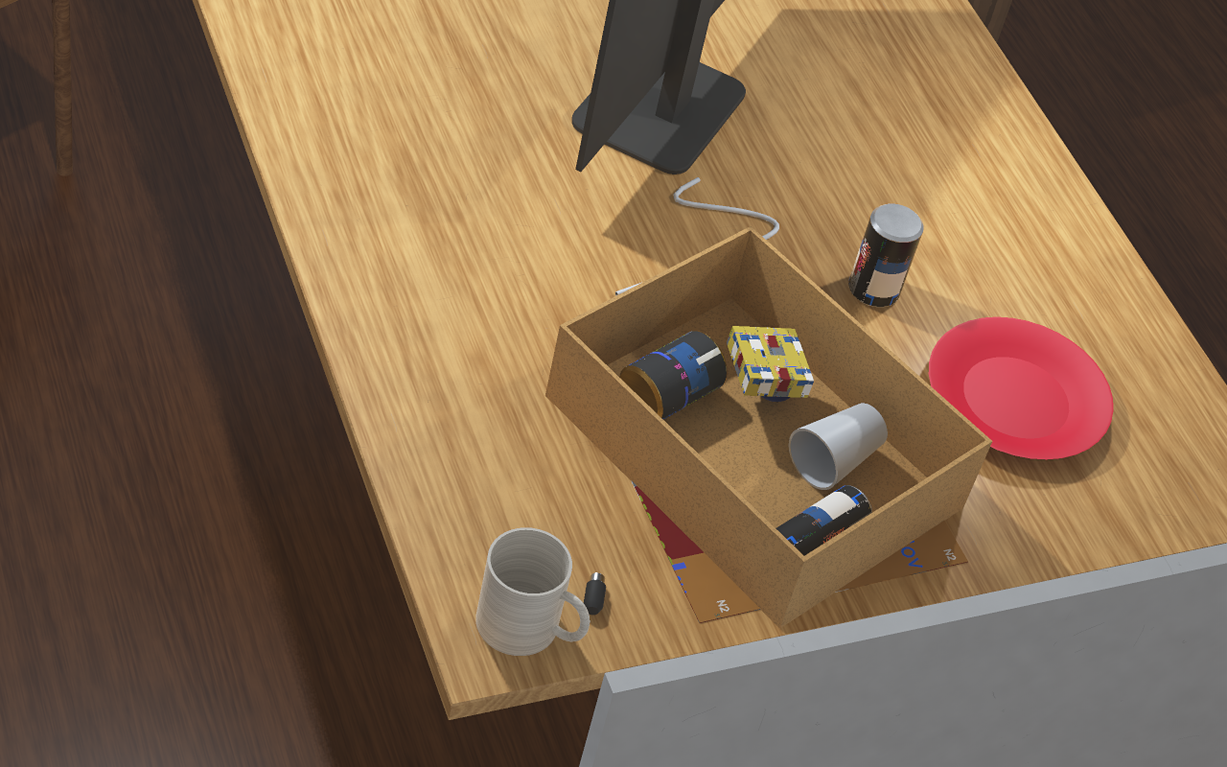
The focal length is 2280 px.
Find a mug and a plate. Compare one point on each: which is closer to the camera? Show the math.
Mug: pixel (524, 613), depth ≈ 234.1 cm
Plate: pixel (1023, 386), depth ≈ 277.6 cm
Depths: 234.1 < 277.6
Closer: mug
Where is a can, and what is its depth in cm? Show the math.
Location: (678, 373)
Opposite edges: (661, 347), (692, 402)
Size in pixels = √((692 − 661)² + (402 − 347)²) = 63 px
Actual size ≈ 7.2 cm
Distance = focal length × actual size ÷ size in pixels = 2280 × 7.2 ÷ 63 = 260.6 cm
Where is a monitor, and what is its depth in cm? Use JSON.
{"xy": [656, 85], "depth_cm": 303.4}
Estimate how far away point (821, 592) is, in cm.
248.8
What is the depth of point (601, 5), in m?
3.145
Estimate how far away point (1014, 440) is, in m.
2.709
